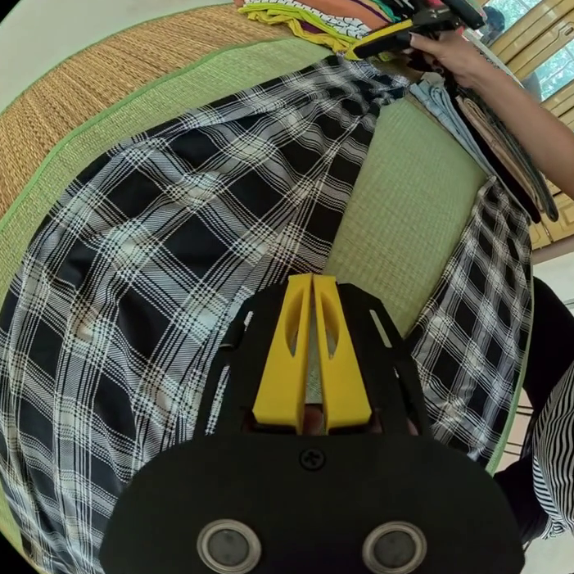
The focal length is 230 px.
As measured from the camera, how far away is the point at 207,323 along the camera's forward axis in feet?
0.589

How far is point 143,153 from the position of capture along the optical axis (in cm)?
18.8

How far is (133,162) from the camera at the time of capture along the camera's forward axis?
183mm

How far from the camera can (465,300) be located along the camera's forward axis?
25.4cm

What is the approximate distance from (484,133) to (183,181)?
59.1 cm

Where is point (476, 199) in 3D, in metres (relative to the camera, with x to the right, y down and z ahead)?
(0.353, -0.167, 0.318)

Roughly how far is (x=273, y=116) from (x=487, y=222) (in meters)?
0.404

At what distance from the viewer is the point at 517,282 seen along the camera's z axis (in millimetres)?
298

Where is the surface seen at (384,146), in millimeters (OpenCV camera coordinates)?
(137, -204, 277)

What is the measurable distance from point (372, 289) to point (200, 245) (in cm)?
17.1

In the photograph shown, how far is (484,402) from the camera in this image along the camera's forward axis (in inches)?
9.00

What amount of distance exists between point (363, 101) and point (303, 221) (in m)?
0.261

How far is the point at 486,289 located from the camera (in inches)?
10.69

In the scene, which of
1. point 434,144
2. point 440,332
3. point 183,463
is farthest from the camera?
point 434,144

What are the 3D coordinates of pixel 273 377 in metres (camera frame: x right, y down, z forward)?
(-0.005, 0.030, 0.074)

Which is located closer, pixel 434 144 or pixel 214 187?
pixel 214 187

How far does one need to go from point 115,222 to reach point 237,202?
0.113 m

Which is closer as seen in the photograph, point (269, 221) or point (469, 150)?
point (269, 221)

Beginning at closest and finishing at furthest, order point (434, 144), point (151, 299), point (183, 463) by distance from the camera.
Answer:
1. point (183, 463)
2. point (151, 299)
3. point (434, 144)

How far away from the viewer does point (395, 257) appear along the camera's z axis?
9.49 inches

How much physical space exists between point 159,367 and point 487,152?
0.689m

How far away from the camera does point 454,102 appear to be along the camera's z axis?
0.316m
